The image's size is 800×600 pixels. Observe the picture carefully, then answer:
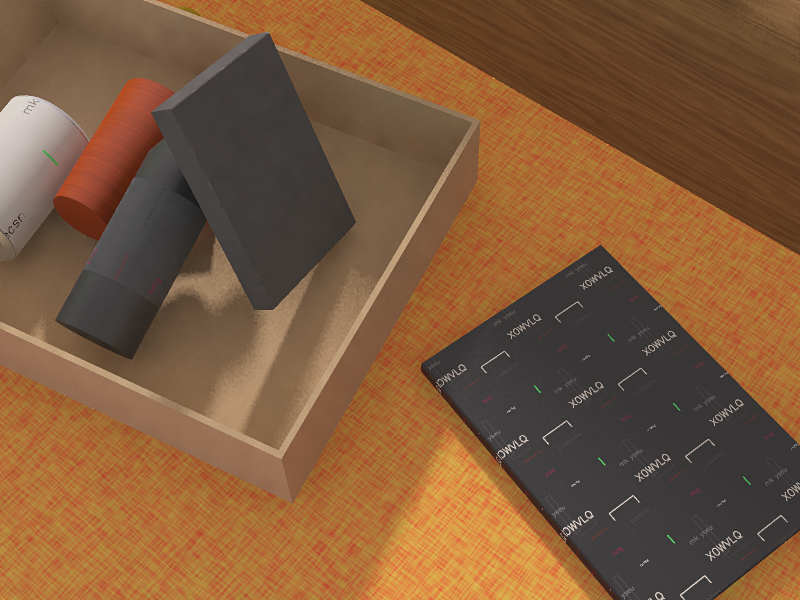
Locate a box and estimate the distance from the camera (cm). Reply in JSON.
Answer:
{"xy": [256, 169], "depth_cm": 84.4}

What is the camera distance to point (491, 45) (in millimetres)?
1341

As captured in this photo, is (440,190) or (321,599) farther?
(440,190)

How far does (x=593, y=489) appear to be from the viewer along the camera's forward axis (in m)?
0.815

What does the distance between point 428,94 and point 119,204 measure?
283mm

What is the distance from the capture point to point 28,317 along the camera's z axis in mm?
903

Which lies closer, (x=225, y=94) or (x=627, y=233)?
(x=225, y=94)

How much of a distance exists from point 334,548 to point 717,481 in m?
0.260

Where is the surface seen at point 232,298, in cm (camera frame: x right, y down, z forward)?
(-12.5, -0.1, 90.8)

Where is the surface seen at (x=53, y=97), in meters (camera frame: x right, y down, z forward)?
(-0.287, -0.168, 1.012)

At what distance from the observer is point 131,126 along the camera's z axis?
909mm

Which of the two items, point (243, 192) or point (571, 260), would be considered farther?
point (571, 260)

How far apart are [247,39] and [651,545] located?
44.3cm

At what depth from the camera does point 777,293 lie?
90.4 cm

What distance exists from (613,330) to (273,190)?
263mm

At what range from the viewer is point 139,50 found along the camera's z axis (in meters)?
1.030

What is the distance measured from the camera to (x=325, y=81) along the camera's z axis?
3.090 ft

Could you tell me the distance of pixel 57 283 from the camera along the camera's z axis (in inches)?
36.14
